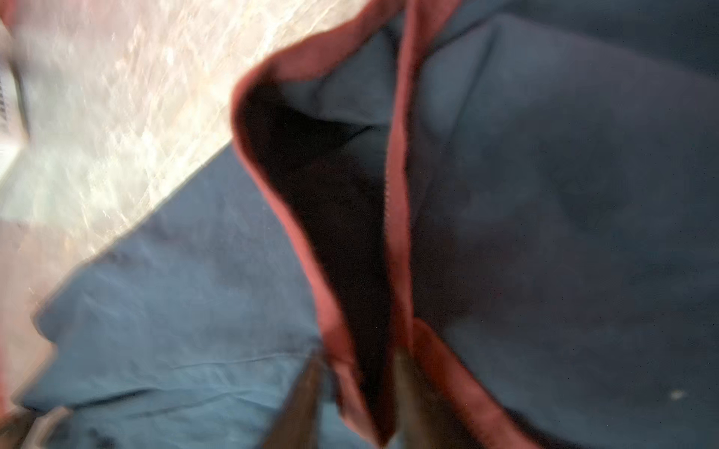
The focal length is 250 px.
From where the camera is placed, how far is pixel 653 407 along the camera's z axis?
0.083 m

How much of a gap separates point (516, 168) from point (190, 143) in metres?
0.215

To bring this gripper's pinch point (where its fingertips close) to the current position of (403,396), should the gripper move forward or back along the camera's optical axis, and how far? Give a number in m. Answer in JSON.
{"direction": "back", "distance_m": 0.021}

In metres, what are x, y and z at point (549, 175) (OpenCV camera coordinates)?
(0.073, -0.015, 0.094)

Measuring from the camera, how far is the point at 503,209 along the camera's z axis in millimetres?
102

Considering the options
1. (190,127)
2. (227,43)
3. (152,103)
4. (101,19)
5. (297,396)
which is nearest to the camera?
(297,396)

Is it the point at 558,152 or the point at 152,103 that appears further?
the point at 152,103

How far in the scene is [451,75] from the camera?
99 mm

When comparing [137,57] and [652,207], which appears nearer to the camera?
[652,207]

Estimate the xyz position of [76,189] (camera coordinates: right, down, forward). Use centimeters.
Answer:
(-31.4, -3.1, 28.4)

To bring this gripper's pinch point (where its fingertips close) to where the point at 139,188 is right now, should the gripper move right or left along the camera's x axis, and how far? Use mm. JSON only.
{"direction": "left", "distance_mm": 193}

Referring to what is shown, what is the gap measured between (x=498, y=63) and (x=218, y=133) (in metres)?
0.174

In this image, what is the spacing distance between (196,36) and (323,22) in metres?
0.114

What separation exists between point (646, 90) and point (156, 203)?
295mm

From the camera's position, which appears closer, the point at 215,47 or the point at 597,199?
the point at 597,199

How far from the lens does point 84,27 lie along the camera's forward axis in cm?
26.4

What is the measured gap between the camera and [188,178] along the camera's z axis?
19.5 cm

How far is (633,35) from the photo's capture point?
0.080 meters

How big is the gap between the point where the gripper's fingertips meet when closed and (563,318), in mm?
83

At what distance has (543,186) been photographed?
0.313 feet

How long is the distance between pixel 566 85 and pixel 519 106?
1.5cm

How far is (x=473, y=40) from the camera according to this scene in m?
0.094

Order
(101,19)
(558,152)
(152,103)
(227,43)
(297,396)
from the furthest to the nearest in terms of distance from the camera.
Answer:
(101,19), (152,103), (227,43), (558,152), (297,396)

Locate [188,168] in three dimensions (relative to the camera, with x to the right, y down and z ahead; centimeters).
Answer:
(-12.8, -3.6, 19.4)

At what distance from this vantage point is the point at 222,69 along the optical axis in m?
0.176

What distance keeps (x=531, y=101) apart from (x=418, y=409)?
0.339ft

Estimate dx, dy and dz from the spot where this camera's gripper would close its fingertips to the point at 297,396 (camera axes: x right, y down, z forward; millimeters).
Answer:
(-15, -4, -25)
